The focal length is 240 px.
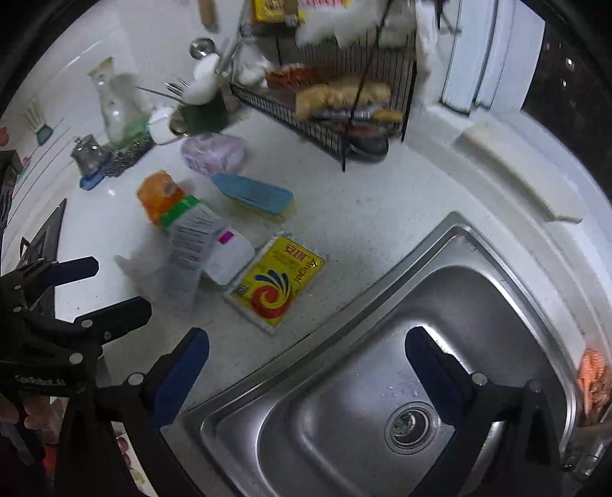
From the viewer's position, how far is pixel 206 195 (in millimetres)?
301

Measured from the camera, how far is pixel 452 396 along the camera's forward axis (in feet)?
0.191

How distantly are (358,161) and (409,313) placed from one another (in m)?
0.229

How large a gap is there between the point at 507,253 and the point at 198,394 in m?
0.411

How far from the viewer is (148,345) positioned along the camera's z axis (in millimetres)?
201

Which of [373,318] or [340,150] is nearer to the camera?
[373,318]

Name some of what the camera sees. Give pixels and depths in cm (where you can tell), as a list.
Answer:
- orange container [159, 193]: 24.8 cm
- steel sink [459, 287]
- lilac bottle [214, 153]: 29.5 cm
- blue scrub brush [254, 195]: 26.4 cm
- black wire rack [344, 115]
- yellow yeast packet [277, 281]: 23.2 cm

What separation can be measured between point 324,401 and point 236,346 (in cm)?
9.8

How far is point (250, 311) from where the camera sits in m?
0.218

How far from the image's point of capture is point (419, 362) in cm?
8.7

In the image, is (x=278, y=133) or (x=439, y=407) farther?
(x=278, y=133)

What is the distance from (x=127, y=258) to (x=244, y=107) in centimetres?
41.8

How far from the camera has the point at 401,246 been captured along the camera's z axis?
25.0cm

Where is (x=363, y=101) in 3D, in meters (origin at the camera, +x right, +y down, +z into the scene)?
(0.080, -0.242, 0.283)

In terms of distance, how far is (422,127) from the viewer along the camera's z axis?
0.291m

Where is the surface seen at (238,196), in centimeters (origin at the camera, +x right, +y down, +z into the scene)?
(-8.7, -7.8, 26.3)

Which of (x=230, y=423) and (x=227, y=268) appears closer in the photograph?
(x=230, y=423)

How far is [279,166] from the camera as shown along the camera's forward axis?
0.321 m
